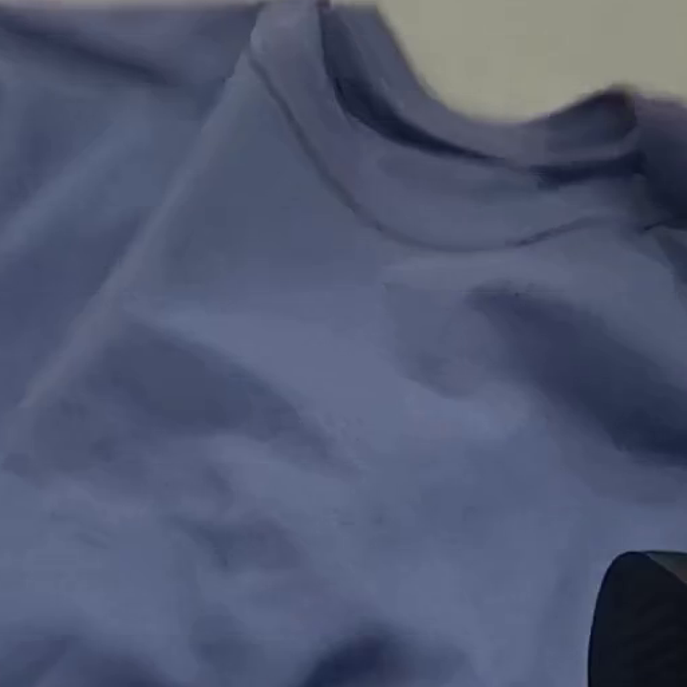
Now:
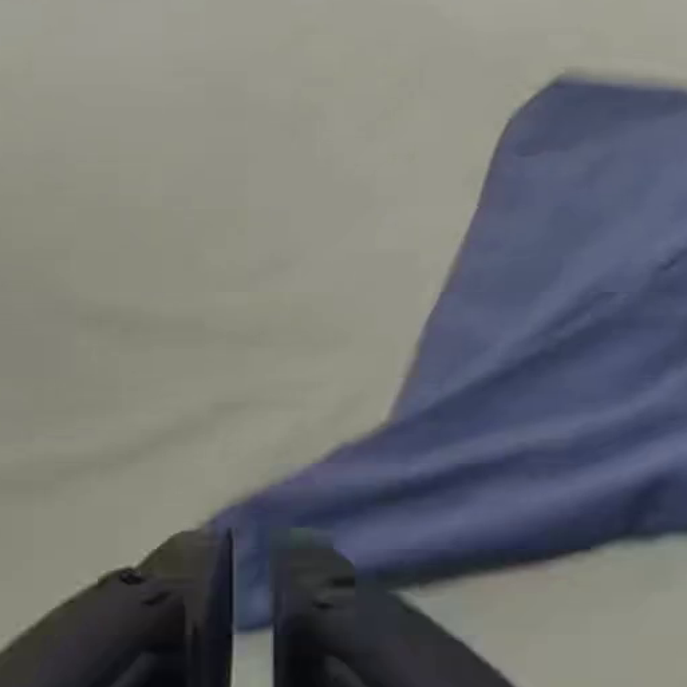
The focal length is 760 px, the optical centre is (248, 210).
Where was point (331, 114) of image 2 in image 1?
out of view
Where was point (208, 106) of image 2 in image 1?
out of view
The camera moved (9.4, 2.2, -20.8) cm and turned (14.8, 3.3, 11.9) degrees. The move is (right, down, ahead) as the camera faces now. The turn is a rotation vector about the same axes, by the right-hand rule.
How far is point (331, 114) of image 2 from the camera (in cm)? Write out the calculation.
In image 1: out of view, so can't triangulate
Estimated depth ≈ 55.9 cm
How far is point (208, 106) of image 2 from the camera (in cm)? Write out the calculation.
In image 1: out of view, so can't triangulate
Estimated depth ≈ 59.7 cm
